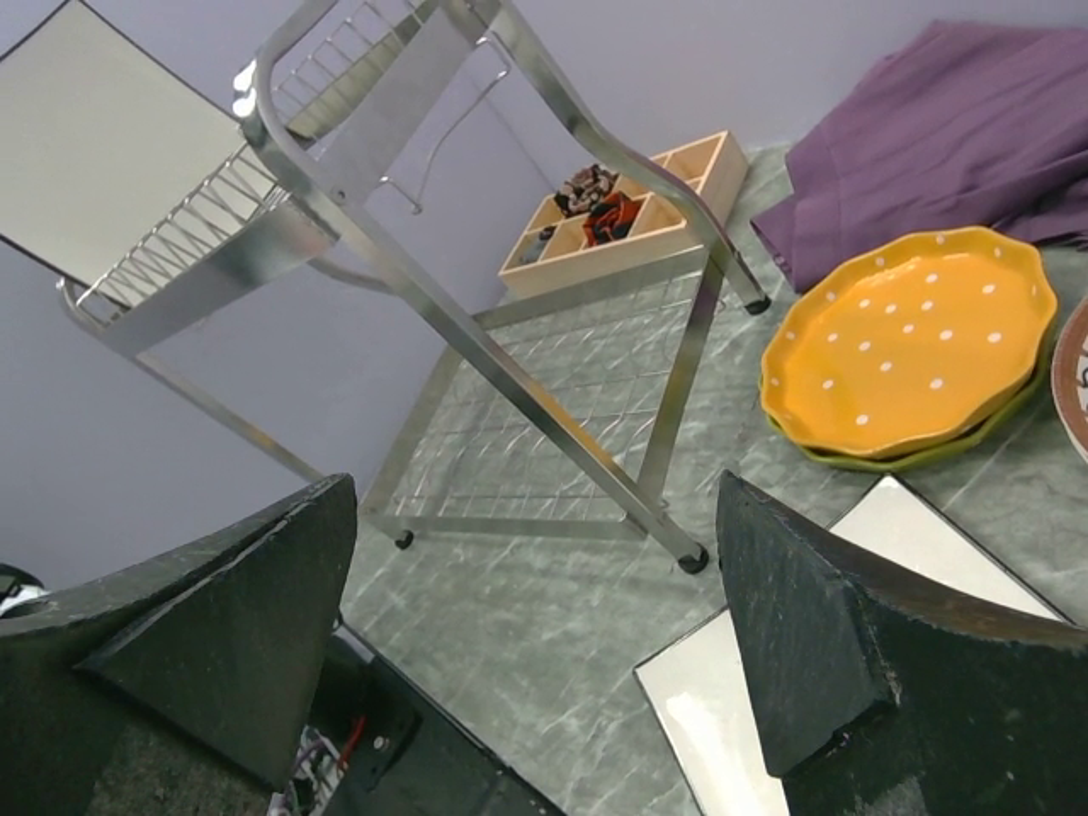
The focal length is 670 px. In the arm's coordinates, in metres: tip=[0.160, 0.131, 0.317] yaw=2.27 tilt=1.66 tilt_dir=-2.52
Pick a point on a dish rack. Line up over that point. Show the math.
Dish rack: pixel (289, 194)
Spot straight below the gripper: (949, 815)
Gap right in the picture ≈ -0.108 m
Gap up in the picture ≈ 0.193 m
Picture right, in the arm's axes = (cos(yaw), sin(yaw)) = (cos(2.27), sin(2.27)) = (-0.644, 0.765)
Picture up, in the arm's axes = (-sin(yaw), cos(yaw)) = (-0.765, -0.644)
Move = gap right * picture right + gap up * picture up = -0.108 * (-0.644, 0.765) + 0.193 * (-0.765, -0.644) = (-0.078, -0.207) m
Goal = tip + move = (0.160, 0.131) + (-0.078, -0.207) = (0.082, -0.076) m
Distance to move = sqrt((-0.078)^2 + (-0.207)^2) = 0.221 m
Lined up already (within 0.02 m)? 0.221 >= 0.02, so no
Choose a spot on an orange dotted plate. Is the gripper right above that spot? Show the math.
Orange dotted plate: pixel (920, 335)
Spot straight below the gripper: (949, 815)
Gap right in the picture ≈ 0.098 m (measured parallel to the ground, though from here the point appears left of the landing spot)
Gap up in the picture ≈ 0.275 m
Picture right, in the arm's axes = (cos(yaw), sin(yaw)) = (cos(2.27), sin(2.27)) = (-0.644, 0.765)
Picture up, in the arm's axes = (-sin(yaw), cos(yaw)) = (-0.765, -0.644)
Move = gap right * picture right + gap up * picture up = 0.098 * (-0.644, 0.765) + 0.275 * (-0.765, -0.644) = (-0.273, -0.102) m
Goal = tip + move = (0.160, 0.131) + (-0.273, -0.102) = (-0.113, 0.029) m
Distance to move = sqrt((-0.273)^2 + (-0.102)^2) = 0.291 m
Lined up (within 0.02 m)? 0.291 >= 0.02, so no
